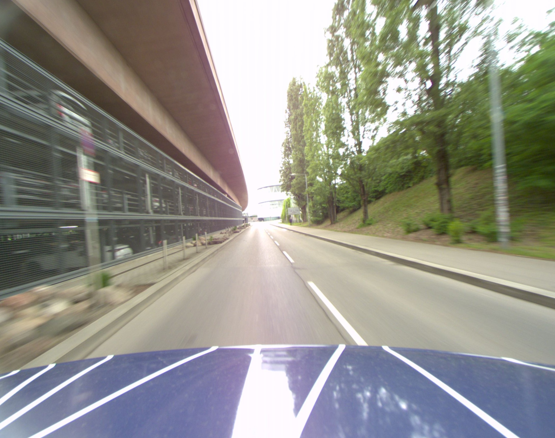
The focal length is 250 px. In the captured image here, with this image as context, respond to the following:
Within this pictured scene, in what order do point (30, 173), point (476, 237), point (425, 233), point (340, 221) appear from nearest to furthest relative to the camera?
point (30, 173), point (476, 237), point (425, 233), point (340, 221)

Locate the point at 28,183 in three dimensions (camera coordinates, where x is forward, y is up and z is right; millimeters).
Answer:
(5628, 876, -6147)

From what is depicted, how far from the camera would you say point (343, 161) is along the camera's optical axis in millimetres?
22168

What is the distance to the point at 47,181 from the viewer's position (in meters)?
6.36

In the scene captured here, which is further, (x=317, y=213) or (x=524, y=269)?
(x=317, y=213)

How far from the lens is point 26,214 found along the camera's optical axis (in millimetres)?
5736

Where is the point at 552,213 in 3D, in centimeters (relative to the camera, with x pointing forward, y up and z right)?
(1047, 22, 1062)

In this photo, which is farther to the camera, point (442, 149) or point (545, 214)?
point (442, 149)

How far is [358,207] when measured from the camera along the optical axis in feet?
108

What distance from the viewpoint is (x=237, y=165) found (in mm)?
38672

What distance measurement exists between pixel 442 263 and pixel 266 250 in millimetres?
7990

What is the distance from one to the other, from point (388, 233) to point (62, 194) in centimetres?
1829

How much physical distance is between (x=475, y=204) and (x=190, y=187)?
19192 millimetres

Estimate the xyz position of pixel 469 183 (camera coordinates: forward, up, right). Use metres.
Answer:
(17.64, 2.36, 12.74)

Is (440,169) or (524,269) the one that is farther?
(440,169)

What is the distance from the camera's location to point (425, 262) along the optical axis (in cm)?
767

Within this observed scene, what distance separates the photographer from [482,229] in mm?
10357

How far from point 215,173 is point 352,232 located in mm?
23506

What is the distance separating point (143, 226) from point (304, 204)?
42.6 m

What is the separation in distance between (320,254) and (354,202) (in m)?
22.3

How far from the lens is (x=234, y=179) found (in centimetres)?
5063

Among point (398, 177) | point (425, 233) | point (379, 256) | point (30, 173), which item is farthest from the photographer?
point (398, 177)

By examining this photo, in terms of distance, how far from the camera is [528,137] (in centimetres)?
970
